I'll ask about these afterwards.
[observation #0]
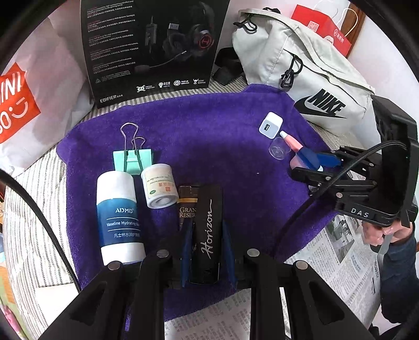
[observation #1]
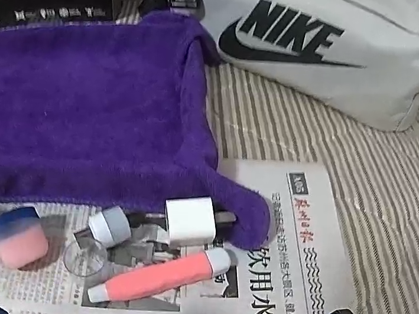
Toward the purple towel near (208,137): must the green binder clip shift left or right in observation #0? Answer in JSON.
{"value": "right"}
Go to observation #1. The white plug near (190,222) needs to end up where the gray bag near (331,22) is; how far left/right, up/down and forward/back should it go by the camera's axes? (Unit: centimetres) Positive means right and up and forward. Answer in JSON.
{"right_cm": 13, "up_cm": 17, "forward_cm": 5}
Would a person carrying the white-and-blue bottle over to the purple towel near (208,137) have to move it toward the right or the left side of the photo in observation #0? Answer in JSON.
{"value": "right"}
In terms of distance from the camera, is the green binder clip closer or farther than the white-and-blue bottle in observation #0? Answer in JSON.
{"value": "farther"}
